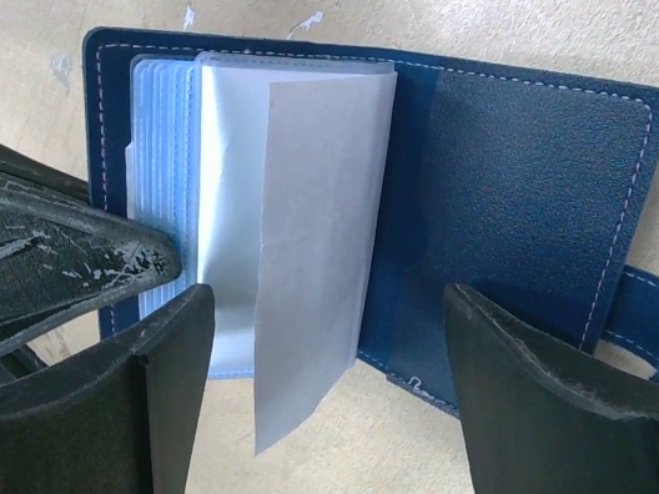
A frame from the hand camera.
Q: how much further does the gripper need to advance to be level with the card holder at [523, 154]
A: In the pointing direction, the distance still to close between the jaws and the card holder at [523, 154] is 1.9 cm.
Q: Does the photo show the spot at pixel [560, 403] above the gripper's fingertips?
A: No.
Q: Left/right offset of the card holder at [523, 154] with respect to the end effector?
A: The lateral shift required before the jaws line up with the card holder at [523, 154] is 4.9 cm to the right.
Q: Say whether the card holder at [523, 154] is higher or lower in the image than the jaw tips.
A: In the image, the card holder at [523, 154] appears higher than the jaw tips.
